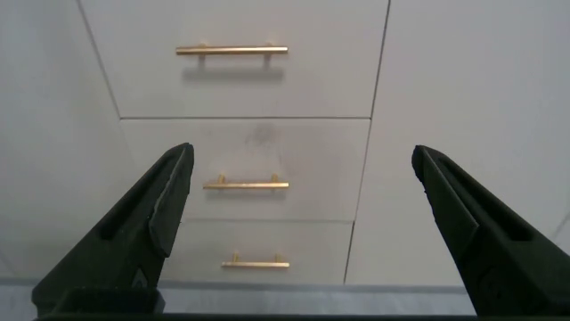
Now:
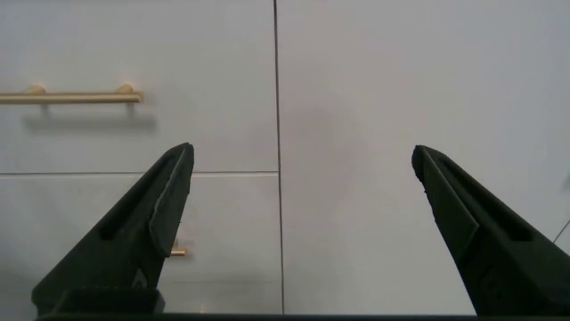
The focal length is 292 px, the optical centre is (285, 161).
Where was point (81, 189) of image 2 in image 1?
[209, 132]
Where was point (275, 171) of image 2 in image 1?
[368, 118]
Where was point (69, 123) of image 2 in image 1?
[219, 74]
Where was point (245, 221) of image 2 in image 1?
[332, 163]
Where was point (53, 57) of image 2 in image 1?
[225, 20]
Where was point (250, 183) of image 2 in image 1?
[344, 127]
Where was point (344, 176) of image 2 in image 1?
[416, 123]
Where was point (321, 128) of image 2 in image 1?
[407, 81]
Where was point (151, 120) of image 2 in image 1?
[280, 72]
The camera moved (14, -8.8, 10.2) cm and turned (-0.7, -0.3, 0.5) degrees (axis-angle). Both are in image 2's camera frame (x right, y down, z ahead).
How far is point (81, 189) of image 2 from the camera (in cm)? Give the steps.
In image 1: (209, 132)
Lens distortion: small
With the camera's turn undone = (209, 132) rotated by (0.7, 0.3, -0.5) degrees = (210, 129)
Disparity in x = 210 − 81 = 129 px
Pixels from centre = 210 − 285 = -75 px
Depth = (focal length × move right − pixels from centre × move ahead) ÷ disparity = (292 × 14 − (-75) × 10.2) ÷ 129 = (4088 − (-765)) ÷ 129 = 4853 ÷ 129 = 37.6 cm
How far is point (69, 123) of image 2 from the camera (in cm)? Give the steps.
In image 1: (219, 74)
Lens distortion: small
With the camera's turn undone = (219, 74) rotated by (0.7, 0.3, -0.5) degrees = (220, 71)
Disparity in x = 220 − 69 = 151 px
Pixels from centre = 220 − 285 = -65 px
Depth = (focal length × move right − pixels from centre × move ahead) ÷ disparity = (292 × 14 − (-65) × 10.2) ÷ 151 = (4088 − (-663)) ÷ 151 = 4751 ÷ 151 = 31.5 cm
